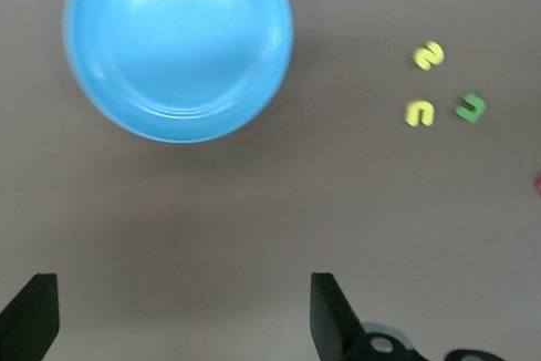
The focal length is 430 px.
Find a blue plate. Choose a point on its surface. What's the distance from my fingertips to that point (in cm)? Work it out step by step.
Where the fingertips would meet: at (185, 282), depth ≈ 16.4 cm
Blue plate: at (178, 23), depth ≈ 39.0 cm
Forward = object depth − fingertip depth = 39.0 − 16.4 = 22.6 cm
Right of the fingertips ≈ -2.0 cm
Down from the fingertips ≈ -15.0 cm
Straight-line distance = √(forward² + right² + down²) = √(22.6² + (-2.0)² + (-15.0)²) = 27.2 cm
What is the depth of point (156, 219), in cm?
45.8
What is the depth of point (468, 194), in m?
0.452
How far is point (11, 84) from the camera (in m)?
0.414
